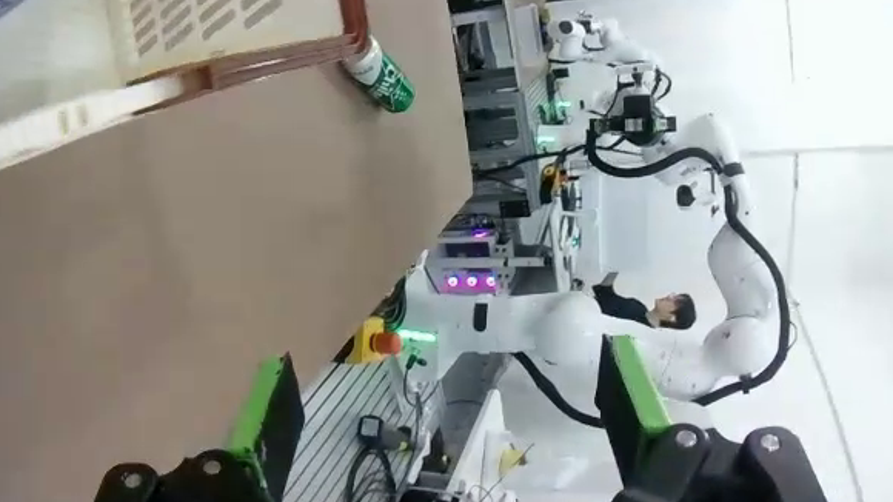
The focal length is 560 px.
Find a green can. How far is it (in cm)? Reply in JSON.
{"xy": [373, 68], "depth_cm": 67.2}
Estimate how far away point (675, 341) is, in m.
0.911
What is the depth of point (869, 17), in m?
3.139
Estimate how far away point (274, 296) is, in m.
0.546
